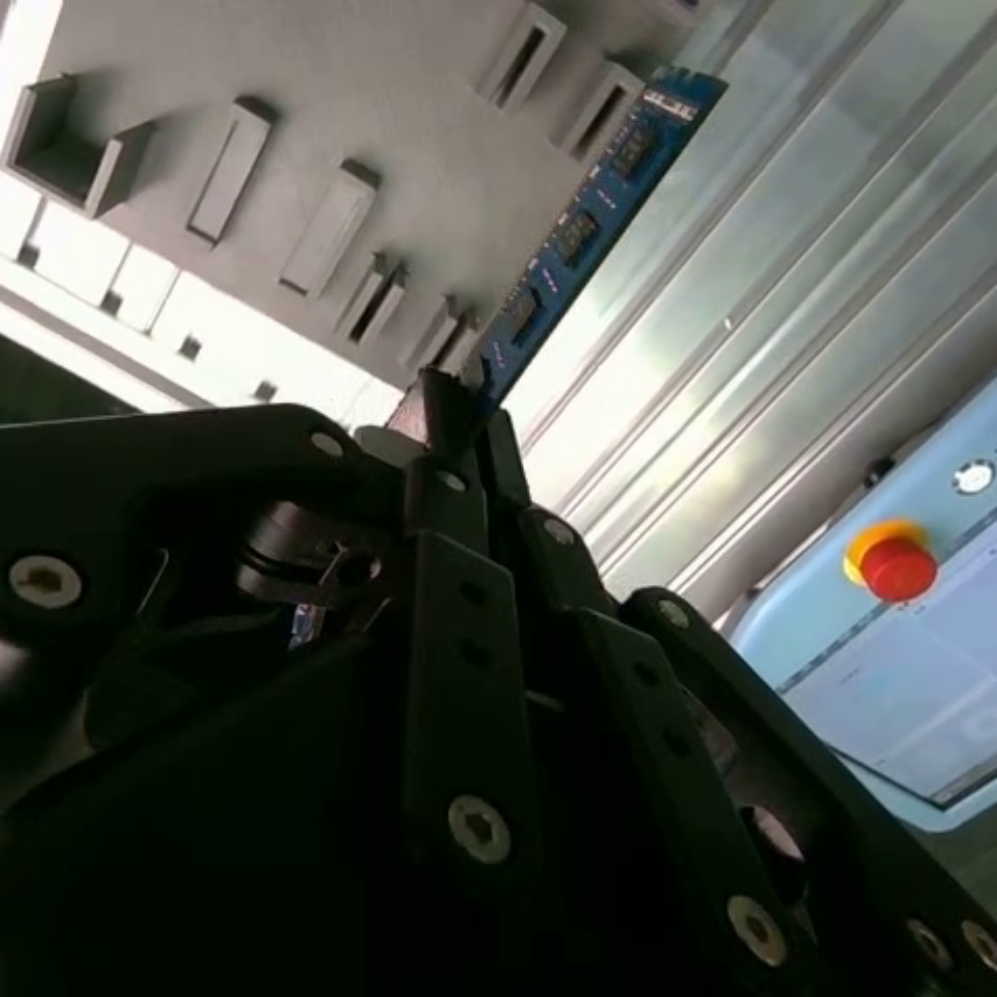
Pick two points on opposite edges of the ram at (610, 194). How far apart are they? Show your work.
Physical size: about 6.2 cm
Edge pixels: (489, 367), (697, 72)
Apparent size = sqrt((697 - 489)^2 + (367 - 72)^2) = 361 px
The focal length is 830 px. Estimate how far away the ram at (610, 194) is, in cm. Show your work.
Distance = focal length * physical size / apparent size = 830 * 6.2 / 361 = 14.3 cm
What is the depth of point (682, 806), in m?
0.079
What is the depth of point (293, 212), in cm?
34.1
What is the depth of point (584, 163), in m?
0.311
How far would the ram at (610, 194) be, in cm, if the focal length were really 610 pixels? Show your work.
Distance = focal length * physical size / apparent size = 610 * 6.2 / 361 = 10.5 cm
